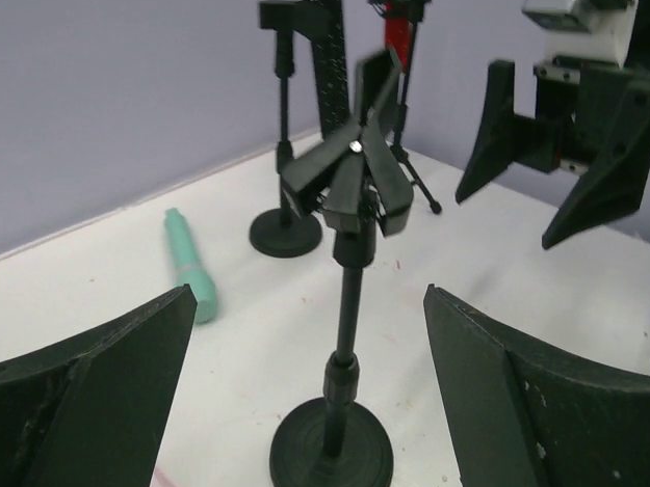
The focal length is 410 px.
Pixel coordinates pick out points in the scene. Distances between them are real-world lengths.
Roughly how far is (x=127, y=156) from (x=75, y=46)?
167 mm

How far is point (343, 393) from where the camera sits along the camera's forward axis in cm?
27.8

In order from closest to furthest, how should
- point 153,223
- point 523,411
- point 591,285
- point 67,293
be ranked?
point 523,411
point 67,293
point 591,285
point 153,223

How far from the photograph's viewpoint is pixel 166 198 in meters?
0.681

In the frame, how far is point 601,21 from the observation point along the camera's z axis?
273mm

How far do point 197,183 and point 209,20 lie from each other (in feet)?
0.869

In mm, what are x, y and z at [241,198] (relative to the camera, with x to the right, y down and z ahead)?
(-141, -76, 691)

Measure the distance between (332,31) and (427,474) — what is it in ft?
1.438

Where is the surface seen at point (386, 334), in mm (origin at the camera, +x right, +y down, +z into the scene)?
(72, 107, 476)

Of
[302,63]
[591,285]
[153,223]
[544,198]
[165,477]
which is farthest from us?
[302,63]

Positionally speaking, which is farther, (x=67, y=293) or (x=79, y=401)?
(x=67, y=293)

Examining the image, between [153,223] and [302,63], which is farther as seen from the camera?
[302,63]

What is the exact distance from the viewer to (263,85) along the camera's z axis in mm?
790

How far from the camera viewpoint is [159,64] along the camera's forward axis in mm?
620

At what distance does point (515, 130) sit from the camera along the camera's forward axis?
363mm

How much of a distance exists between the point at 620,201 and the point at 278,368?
344 millimetres

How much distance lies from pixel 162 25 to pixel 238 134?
237 mm

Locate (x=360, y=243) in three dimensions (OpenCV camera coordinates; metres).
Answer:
(0.016, 0.000, 0.185)

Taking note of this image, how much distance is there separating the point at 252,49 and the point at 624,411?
0.795 metres

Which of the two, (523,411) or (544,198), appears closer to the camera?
(523,411)

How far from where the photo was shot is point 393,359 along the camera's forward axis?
0.449 m

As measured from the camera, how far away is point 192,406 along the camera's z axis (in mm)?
396

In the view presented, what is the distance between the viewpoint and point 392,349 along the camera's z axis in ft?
1.510
